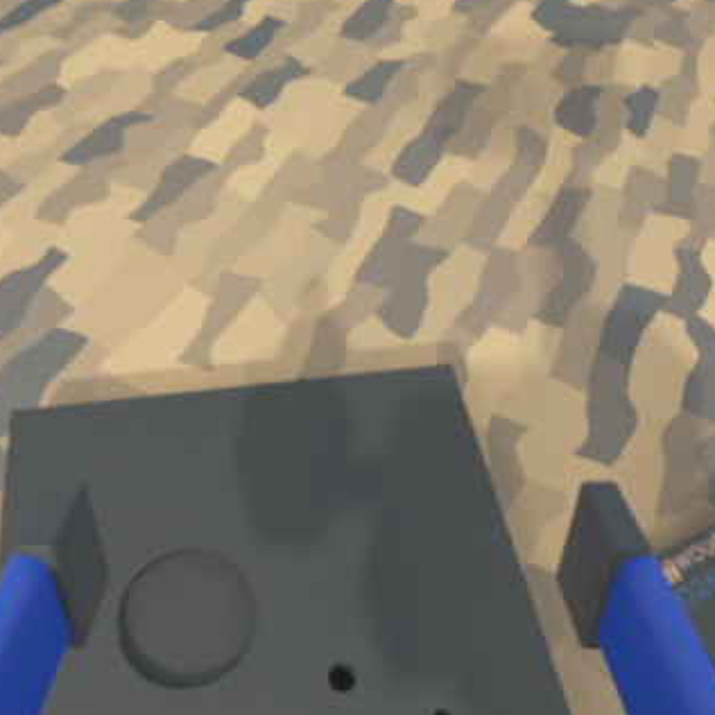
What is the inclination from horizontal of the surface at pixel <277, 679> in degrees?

0

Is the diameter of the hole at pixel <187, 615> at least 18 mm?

yes

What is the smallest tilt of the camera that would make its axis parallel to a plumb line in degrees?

37

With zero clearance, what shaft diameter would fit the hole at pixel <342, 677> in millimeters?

8

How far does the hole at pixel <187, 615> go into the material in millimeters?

4

